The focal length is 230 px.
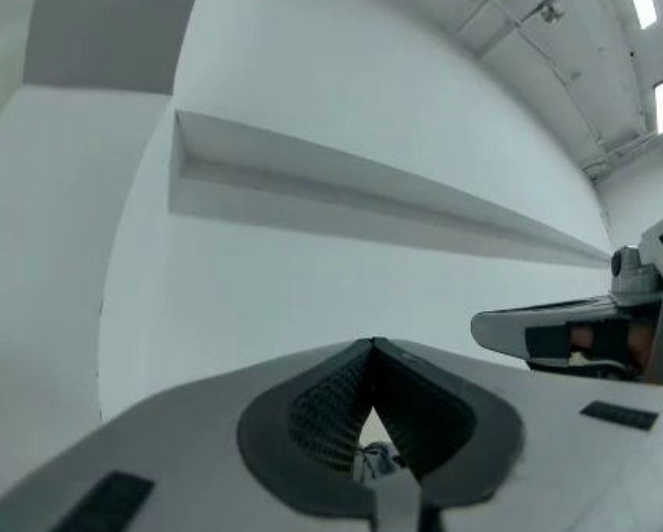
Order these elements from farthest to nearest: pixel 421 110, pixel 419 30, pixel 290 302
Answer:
pixel 419 30, pixel 421 110, pixel 290 302

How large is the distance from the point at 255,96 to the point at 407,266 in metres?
0.571

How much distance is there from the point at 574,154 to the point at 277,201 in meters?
4.017

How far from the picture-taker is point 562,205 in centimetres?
106.8

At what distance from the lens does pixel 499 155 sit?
79.5 centimetres

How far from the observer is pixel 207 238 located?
47.3 cm

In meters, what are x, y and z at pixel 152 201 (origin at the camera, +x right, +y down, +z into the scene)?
(-0.314, -0.101, 0.358)

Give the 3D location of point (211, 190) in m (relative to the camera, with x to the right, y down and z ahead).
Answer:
(-0.272, -0.162, 0.491)

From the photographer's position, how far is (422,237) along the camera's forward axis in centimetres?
69.9

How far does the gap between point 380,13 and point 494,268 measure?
1335mm

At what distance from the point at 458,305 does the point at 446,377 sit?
0.741 m

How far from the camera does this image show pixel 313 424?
0.071m

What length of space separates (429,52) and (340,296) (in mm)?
1224

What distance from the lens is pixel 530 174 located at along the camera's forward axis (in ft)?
3.014

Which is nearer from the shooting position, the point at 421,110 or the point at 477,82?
the point at 421,110

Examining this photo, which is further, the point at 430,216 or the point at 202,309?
the point at 430,216

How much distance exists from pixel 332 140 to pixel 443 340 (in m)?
0.625

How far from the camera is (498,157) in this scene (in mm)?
784

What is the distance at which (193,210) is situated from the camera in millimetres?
469

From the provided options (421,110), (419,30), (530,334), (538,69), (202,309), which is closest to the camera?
(530,334)

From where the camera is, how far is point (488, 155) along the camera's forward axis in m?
0.746

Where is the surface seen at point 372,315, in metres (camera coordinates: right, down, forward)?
(0.101, 0.124, 0.581)
